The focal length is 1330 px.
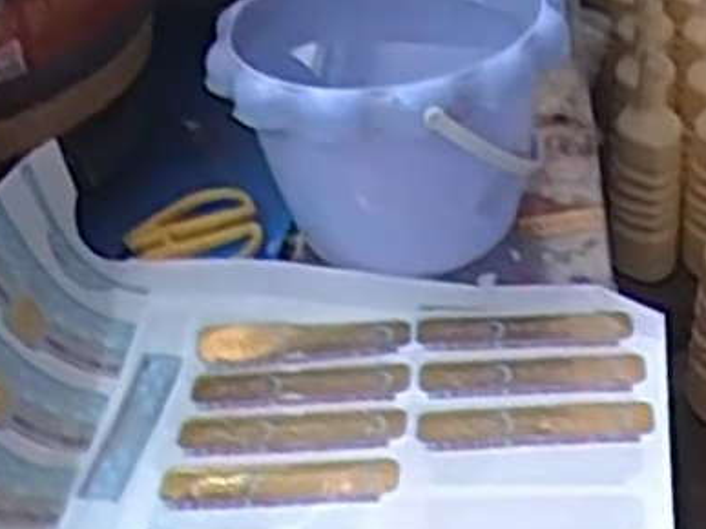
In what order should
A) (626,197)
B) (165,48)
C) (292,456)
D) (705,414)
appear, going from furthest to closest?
1. (626,197)
2. (705,414)
3. (165,48)
4. (292,456)

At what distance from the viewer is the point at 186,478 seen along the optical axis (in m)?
0.527

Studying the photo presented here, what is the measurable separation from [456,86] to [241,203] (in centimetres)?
16.8

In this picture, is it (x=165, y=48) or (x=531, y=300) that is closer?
(x=531, y=300)

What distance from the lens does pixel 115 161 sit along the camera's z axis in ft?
2.193

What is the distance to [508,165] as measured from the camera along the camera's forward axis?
1.831ft

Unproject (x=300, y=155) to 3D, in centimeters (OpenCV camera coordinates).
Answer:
(-2.3, -4.7, 57.8)

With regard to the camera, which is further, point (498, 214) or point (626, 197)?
point (626, 197)

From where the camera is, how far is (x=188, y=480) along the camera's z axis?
0.525 m

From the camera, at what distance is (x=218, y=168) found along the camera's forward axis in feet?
2.300

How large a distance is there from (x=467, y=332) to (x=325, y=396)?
7.0cm

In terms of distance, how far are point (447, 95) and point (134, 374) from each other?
183 mm

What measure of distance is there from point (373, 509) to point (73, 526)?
0.380 feet

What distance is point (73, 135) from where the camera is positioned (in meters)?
0.651

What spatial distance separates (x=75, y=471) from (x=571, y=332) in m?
0.214

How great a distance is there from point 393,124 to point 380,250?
92mm

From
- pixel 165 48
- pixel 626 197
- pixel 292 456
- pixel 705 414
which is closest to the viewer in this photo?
pixel 292 456

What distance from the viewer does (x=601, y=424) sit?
52.1cm

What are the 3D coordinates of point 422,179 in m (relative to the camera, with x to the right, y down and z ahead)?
(0.029, -0.036, 0.563)

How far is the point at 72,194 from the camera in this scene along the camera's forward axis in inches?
23.25

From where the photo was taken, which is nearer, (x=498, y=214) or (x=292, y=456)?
(x=292, y=456)

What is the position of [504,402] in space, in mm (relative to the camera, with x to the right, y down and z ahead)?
(62, 56, 538)

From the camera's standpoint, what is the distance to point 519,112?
1.816ft
